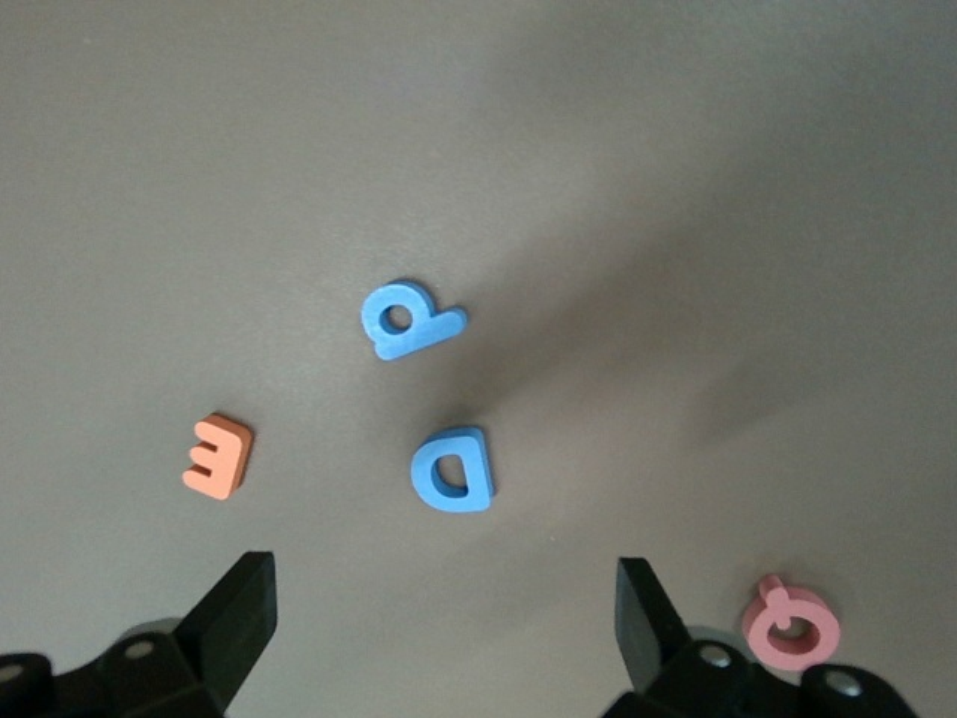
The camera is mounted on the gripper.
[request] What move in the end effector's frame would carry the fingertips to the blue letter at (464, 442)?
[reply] Right: 3 millimeters; up: 30 millimeters; forward: 50 millimeters
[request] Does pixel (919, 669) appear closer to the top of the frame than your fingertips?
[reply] No
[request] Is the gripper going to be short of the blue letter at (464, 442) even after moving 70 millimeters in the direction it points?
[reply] No
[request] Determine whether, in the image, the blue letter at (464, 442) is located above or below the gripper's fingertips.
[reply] Above
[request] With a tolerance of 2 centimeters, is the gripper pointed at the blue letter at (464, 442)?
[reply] No
